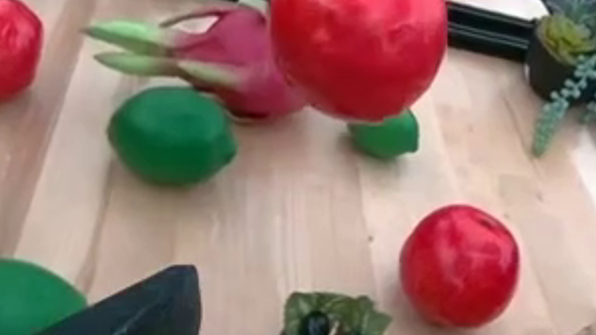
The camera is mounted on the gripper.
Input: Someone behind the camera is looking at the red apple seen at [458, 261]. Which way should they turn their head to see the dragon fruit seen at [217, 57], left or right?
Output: left
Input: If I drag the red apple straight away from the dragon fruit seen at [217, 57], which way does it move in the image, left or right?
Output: right
